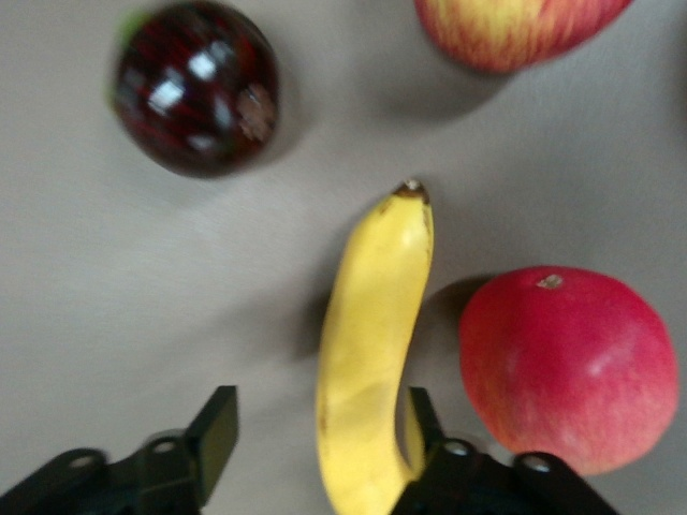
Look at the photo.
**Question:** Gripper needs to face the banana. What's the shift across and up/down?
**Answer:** 0.8 inches to the right, 1.0 inches up

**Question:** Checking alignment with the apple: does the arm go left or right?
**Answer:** left

